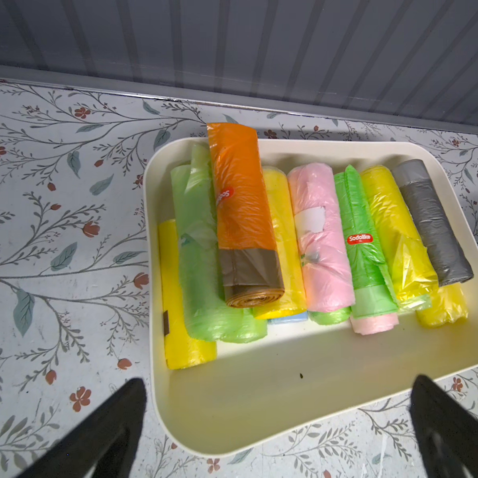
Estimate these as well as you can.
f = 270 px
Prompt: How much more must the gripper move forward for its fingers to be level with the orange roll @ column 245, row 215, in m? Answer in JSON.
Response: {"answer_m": 0.127}

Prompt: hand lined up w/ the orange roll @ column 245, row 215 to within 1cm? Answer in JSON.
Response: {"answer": false}

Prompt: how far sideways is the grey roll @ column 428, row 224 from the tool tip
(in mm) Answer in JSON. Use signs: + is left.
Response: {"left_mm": -171}

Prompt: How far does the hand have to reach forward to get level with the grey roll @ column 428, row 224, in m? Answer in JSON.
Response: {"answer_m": 0.213}

